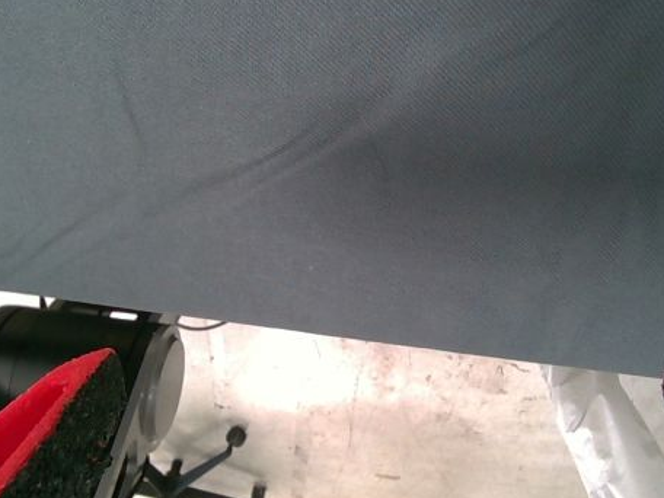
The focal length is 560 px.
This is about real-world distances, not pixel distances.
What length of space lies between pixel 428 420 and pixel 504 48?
6.333ft

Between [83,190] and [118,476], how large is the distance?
0.351m

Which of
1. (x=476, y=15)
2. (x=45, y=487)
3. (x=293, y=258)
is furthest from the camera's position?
(x=293, y=258)

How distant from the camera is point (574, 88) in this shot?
154 millimetres

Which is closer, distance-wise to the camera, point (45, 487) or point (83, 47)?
point (45, 487)

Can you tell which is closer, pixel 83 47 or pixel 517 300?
pixel 83 47

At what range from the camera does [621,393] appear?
1.085 meters

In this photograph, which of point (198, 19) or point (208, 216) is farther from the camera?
point (208, 216)

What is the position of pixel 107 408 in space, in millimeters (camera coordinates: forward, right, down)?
(92, -37, 26)

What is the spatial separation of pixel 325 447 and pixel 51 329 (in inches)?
68.79

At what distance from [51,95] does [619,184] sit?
6.98 inches

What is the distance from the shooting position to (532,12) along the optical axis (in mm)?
142

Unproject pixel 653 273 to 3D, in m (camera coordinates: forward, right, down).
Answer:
(0.196, 0.115, 0.009)

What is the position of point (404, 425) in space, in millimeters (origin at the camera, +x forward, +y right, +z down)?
(1978, 254, 620)

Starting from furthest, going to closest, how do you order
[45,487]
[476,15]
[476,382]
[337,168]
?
[476,382]
[337,168]
[476,15]
[45,487]

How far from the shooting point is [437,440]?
2028 mm

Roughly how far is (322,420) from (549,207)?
75.50 inches

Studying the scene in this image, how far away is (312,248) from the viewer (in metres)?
0.201

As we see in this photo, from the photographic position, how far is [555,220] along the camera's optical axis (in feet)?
0.607

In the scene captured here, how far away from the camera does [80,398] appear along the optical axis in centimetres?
8.2

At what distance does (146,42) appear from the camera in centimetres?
15.6

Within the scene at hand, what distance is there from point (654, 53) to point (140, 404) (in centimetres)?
47.3

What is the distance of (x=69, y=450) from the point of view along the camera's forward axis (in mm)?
79
